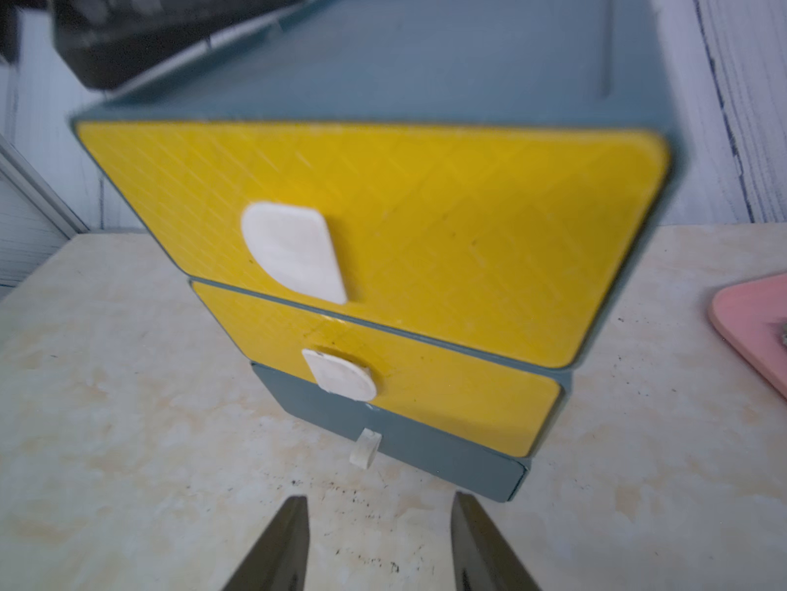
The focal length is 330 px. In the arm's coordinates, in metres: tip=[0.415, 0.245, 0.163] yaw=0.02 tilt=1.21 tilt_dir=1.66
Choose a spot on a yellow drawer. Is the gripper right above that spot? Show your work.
Yellow drawer: at (475, 399)
Where the gripper would land: (424, 567)
Error right in the picture ≈ 0.034 m
Error up in the picture ≈ 0.039 m
Picture right, in the arm's axes = (cos(yaw), sin(yaw)) = (cos(0.02), sin(0.02)) = (1.000, 0.020)
Picture up, in the arm's axes = (-sin(yaw), cos(yaw)) = (-0.020, 1.000)
Move = error right * picture right + error up * picture up = 0.034 * (1.000, 0.020) + 0.039 * (-0.020, 1.000) = (0.033, 0.040) m
Target = tip + move = (0.415, 0.245) + (0.033, 0.040) = (0.448, 0.285) m
Length of the move = sqrt(0.033^2 + 0.040^2) = 0.052 m
Lined up (within 0.02 m)? 0.052 >= 0.02, so no
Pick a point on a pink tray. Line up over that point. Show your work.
Pink tray: at (751, 311)
Where the gripper would land: (424, 567)
Error right in the picture ≈ 0.282 m
Error up in the picture ≈ 0.157 m
Picture right, in the arm's axes = (cos(yaw), sin(yaw)) = (cos(0.02), sin(0.02)) = (1.000, 0.020)
Picture up, in the arm's axes = (-sin(yaw), cos(yaw)) = (-0.020, 1.000)
Move = error right * picture right + error up * picture up = 0.282 * (1.000, 0.020) + 0.157 * (-0.020, 1.000) = (0.279, 0.163) m
Target = tip + move = (0.415, 0.245) + (0.279, 0.163) = (0.694, 0.408) m
Length of the move = sqrt(0.279^2 + 0.163^2) = 0.323 m
Already lined up (within 0.02 m)? 0.323 >= 0.02, so no
